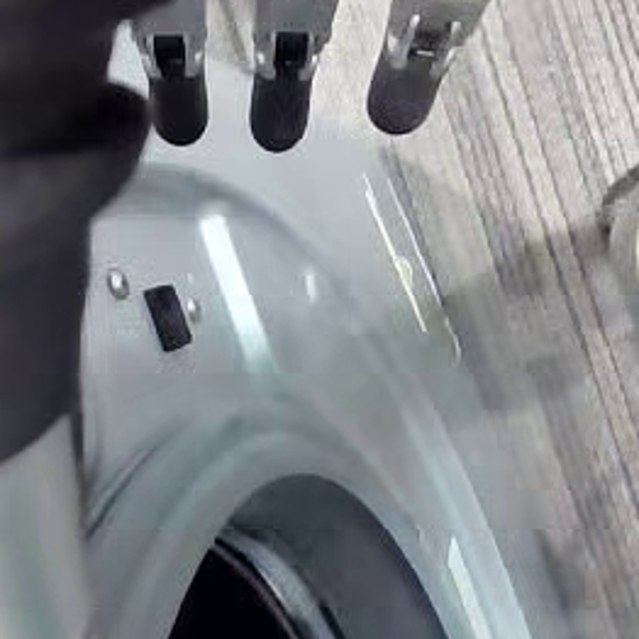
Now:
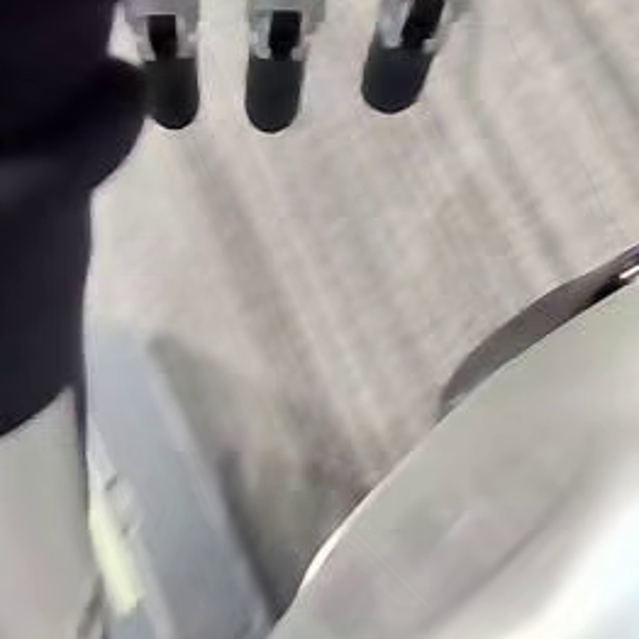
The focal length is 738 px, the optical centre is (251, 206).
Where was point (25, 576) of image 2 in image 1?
on the gripper
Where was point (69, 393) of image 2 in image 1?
on the gripper
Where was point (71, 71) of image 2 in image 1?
on the gripper
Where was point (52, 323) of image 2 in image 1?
on the gripper
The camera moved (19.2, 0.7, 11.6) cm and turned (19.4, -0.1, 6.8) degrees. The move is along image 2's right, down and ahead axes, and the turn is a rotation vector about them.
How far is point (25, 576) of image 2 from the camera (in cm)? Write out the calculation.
In image 1: it moves with the camera, so can't triangulate
Depth by eye ≈ 7.3 cm
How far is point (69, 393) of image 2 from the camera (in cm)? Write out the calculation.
In image 1: it moves with the camera, so can't triangulate
Depth by eye ≈ 7.3 cm
